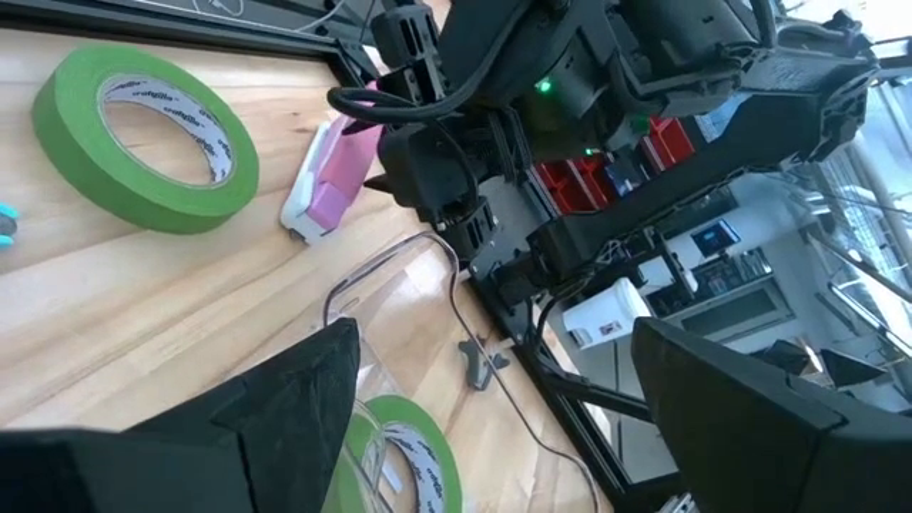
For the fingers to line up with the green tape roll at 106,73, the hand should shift 21.8 cm left.
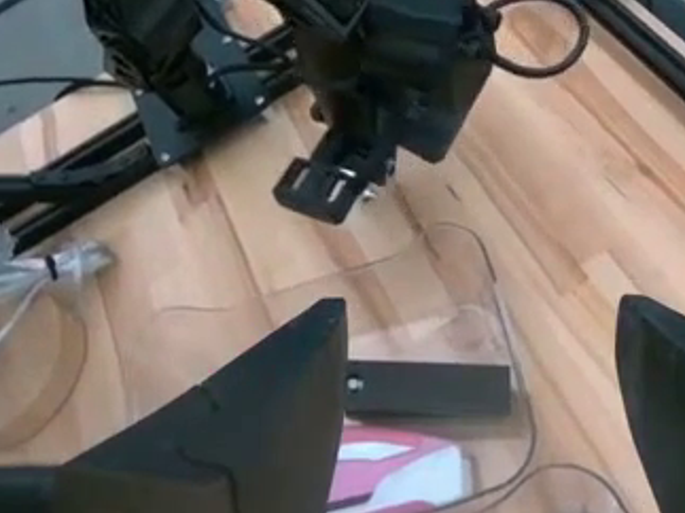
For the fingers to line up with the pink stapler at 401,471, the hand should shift 2.4 cm left.
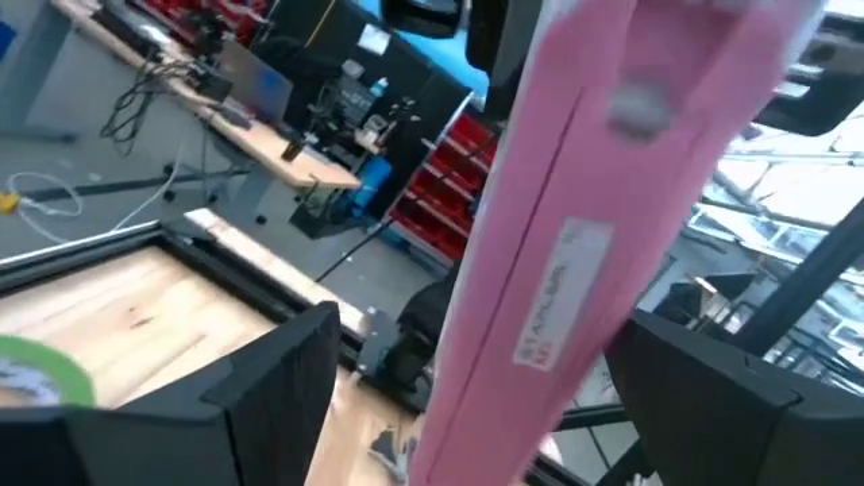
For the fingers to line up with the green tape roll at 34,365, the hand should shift 29.7 cm left.
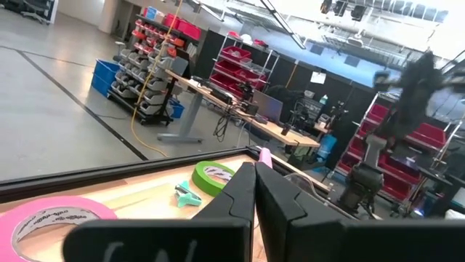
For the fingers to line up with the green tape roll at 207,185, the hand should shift 6.8 cm left.
